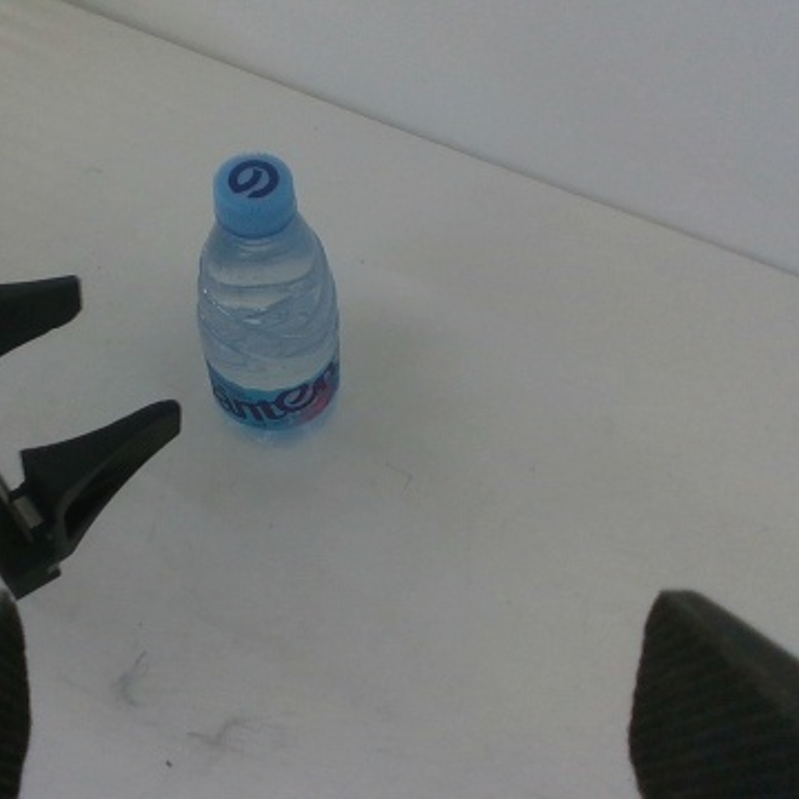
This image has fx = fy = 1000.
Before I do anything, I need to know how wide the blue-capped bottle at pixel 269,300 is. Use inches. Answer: The blue-capped bottle at pixel 269,300: about 2.3 in.
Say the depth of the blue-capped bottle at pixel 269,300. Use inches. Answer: 16.0 in.
